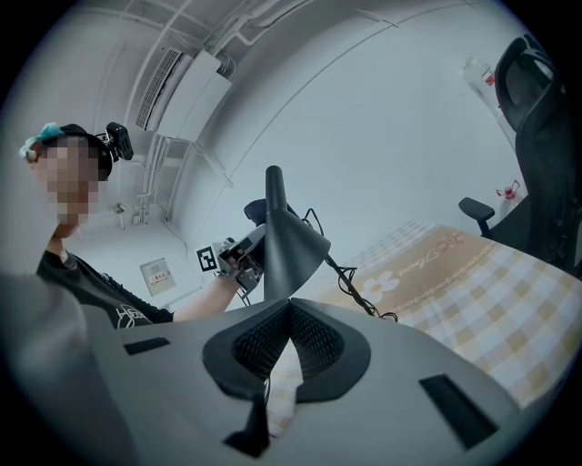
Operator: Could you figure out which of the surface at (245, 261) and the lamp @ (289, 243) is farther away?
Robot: the surface at (245, 261)
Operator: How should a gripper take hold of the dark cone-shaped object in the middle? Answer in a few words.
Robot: Gently, by its narrow end
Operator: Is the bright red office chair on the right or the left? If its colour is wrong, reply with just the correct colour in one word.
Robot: Black
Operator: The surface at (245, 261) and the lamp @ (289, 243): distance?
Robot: approximately 15.8 centimeters
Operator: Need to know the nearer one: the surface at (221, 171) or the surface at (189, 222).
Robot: the surface at (221, 171)
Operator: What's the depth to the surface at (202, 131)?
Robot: approximately 149.1 centimeters
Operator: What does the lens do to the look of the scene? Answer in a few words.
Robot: Fisheye distortion with dark corners
